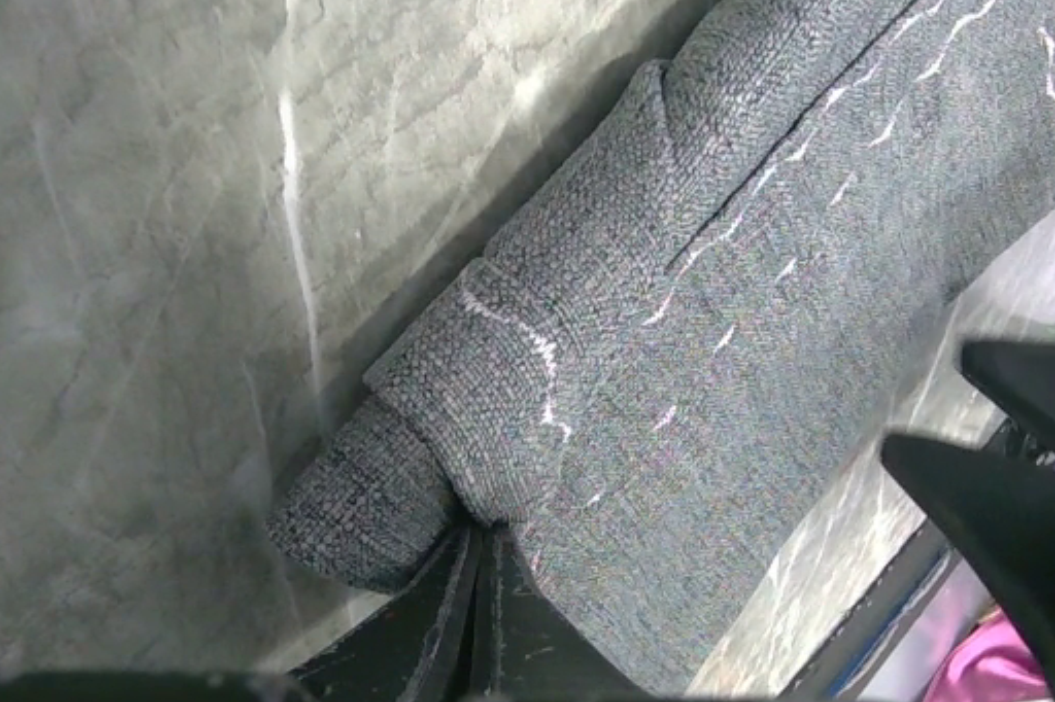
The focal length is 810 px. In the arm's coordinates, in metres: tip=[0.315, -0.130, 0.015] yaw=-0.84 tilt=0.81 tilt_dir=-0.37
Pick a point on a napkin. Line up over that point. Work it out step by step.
Napkin: pixel (765, 297)
Going straight down, the gripper lands at: (454, 522)
Error right in the picture ~ 0.094 m
Error up in the picture ~ 0.022 m
Picture right, in the arm's axes = (cos(yaw), sin(yaw)) = (cos(-0.84), sin(-0.84)) = (0.667, -0.745)
Picture up, in the arm's axes = (-sin(yaw), cos(yaw)) = (0.745, 0.667)
Move = error right * picture right + error up * picture up = 0.094 * (0.667, -0.745) + 0.022 * (0.745, 0.667) = (0.079, -0.055) m
New position = tip + move = (0.315, -0.130) + (0.079, -0.055) = (0.394, -0.185) m
Length of the move = sqrt(0.079**2 + (-0.055)**2) = 0.096 m
Lined up before the move (within 0.02 m)? 0.096 >= 0.02, so no
